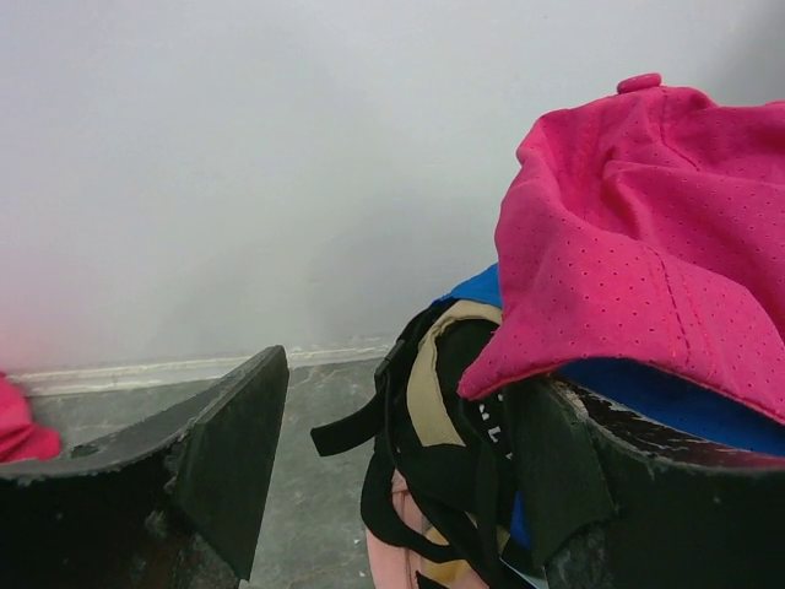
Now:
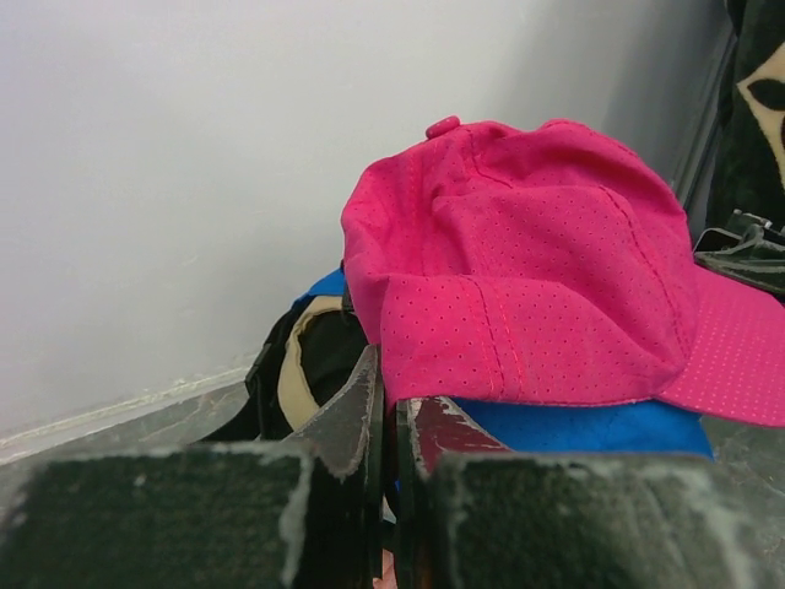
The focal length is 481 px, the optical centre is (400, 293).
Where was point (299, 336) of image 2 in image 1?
[437, 339]
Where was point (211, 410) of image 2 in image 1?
[320, 382]
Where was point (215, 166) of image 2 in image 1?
[371, 147]
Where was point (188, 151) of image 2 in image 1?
[349, 129]
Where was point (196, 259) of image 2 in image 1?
[335, 235]
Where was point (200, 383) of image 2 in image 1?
[314, 354]
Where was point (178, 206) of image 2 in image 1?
[329, 181]
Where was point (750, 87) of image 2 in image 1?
out of view
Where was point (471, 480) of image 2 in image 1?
on the gripper
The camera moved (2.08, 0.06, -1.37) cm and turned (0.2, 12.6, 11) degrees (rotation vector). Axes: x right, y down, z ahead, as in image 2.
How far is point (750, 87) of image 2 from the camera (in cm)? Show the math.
In image 1: out of view, so can't triangulate
Depth ≈ 46.1 cm
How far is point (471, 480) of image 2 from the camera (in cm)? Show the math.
In image 1: it moves with the camera, so can't triangulate
Depth ≈ 3.2 cm
